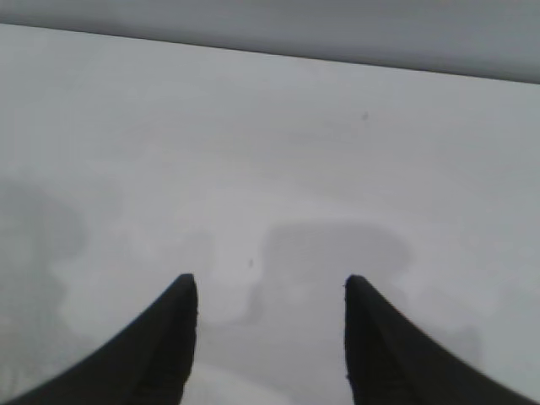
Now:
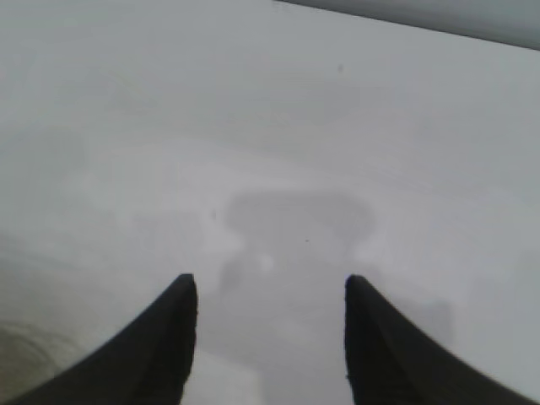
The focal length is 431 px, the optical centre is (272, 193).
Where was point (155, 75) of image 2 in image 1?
[192, 133]
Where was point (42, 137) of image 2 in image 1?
[89, 196]
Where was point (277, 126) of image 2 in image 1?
[308, 175]
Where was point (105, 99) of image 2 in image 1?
[146, 157]
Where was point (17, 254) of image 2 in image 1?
[67, 309]
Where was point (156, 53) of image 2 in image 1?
[192, 112]
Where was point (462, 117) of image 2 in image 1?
[494, 158]
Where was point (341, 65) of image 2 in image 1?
[368, 113]
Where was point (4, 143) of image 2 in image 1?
[55, 204]
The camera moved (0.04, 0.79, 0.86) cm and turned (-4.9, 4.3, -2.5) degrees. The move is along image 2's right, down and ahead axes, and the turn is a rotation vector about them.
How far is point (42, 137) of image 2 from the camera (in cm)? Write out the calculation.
In image 1: (89, 196)
Lens distortion: small
Without the rotation = (89, 196) rotated by (4.9, -4.3, 2.5) degrees = (50, 149)
Parallax in y = 149 - 137 = 12 px
Pixels from centre = 149 - 193 = -44 px
Depth = (focal length * move down - pixels from centre * move ahead) / parallax = (431 * 0.79 - (-44) * 0.86) / 12 = (340.49 - (-37.84)) / 12 = 378.33 / 12 = 31.5 cm
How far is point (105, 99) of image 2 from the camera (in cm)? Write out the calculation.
In image 1: (146, 157)
Lens distortion: small
Without the rotation = (146, 157) rotated by (4.9, -4.3, 2.5) degrees = (111, 112)
Parallax in y = 112 - 99 = 13 px
Pixels from centre = 112 - 193 = -81 px
Depth = (focal length * move down - pixels from centre * move ahead) / parallax = (431 * 0.79 - (-81) * 0.86) / 13 = (340.49 - (-69.66)) / 13 = 410.15 / 13 = 31.5 cm
